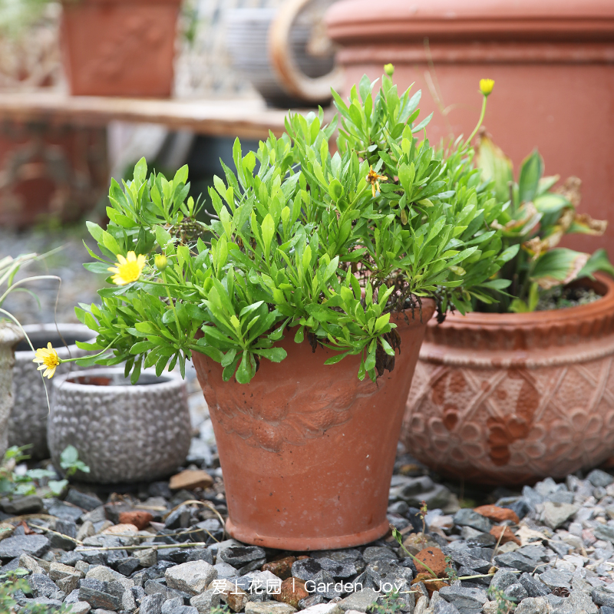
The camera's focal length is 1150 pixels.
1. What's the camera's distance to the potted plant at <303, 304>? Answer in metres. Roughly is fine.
About 1.06 metres.
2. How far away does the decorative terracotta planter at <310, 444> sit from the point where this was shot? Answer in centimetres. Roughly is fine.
About 114 centimetres.
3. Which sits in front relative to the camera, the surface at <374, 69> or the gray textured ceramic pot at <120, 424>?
The gray textured ceramic pot at <120, 424>.
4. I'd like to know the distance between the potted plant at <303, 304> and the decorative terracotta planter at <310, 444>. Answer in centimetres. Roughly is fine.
About 16 centimetres.
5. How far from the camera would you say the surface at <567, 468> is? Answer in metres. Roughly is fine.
About 1.38 metres.
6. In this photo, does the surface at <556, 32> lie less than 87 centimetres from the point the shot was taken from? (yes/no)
No.
